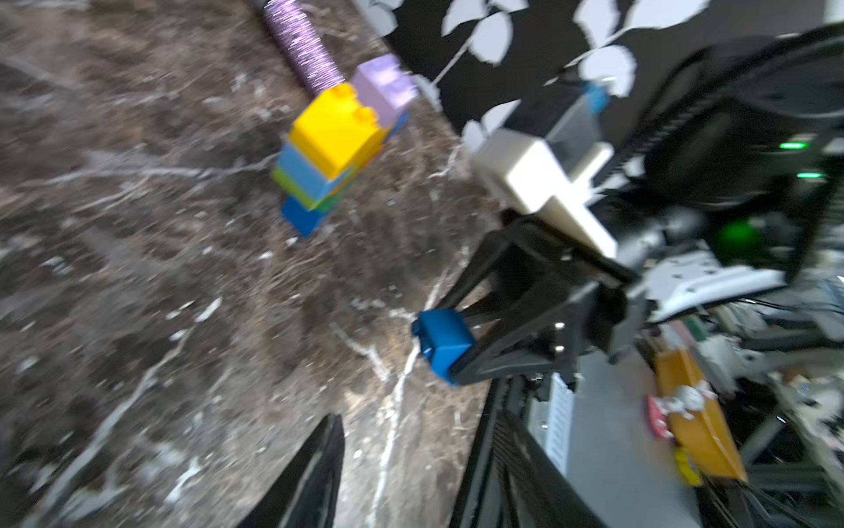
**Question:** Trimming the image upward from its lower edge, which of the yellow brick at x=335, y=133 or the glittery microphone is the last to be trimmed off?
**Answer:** the glittery microphone

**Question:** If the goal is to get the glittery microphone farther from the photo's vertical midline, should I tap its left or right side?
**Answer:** right

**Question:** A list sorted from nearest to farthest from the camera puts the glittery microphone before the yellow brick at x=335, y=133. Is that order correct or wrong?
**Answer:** wrong

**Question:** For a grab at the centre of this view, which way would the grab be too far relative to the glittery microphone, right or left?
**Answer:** right

